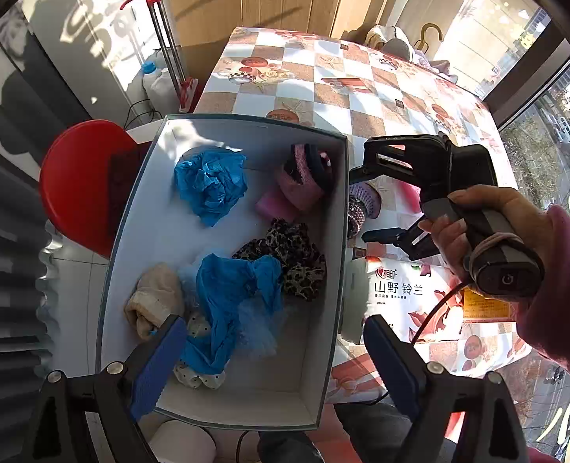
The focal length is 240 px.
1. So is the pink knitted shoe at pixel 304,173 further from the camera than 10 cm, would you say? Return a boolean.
True
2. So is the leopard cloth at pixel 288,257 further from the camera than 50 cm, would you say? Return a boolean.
False
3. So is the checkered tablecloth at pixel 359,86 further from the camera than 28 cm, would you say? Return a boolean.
True
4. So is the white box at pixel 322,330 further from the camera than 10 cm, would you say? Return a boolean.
True
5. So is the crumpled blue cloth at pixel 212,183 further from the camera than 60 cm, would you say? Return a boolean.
False
